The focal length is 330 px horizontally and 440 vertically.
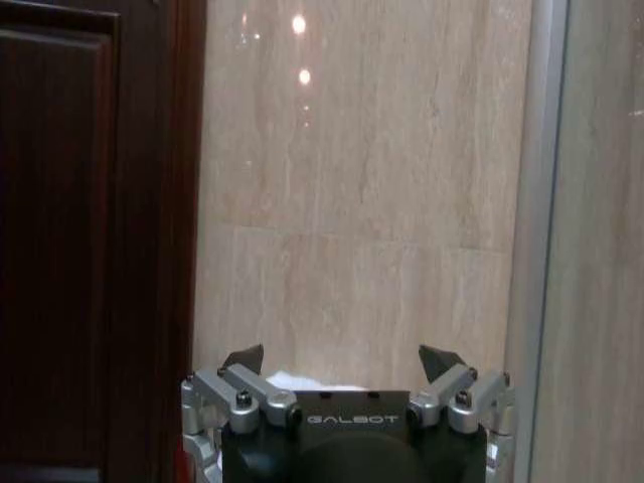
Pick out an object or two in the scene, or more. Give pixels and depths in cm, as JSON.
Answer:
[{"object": "white towel", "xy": [301, 380], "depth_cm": 52.4}]

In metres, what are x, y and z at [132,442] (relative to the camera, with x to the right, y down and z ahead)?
(-0.368, 0.281, 0.607)

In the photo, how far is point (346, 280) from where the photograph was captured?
0.517 meters

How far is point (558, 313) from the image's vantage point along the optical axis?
0.503 metres

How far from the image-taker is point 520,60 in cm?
52.2

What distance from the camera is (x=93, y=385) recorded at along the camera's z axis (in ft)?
1.976

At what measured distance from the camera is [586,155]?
1.657 feet

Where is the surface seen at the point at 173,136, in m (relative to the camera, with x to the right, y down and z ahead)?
(-0.226, -0.121, 0.477)

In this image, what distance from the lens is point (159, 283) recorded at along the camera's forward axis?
485 millimetres

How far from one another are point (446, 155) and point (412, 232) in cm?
10.8

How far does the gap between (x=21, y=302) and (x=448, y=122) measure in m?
0.794

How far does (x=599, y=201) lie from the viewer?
1.677 ft

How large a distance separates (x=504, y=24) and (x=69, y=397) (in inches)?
35.86

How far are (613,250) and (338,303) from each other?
44.5 centimetres

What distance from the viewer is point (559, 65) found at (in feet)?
1.584
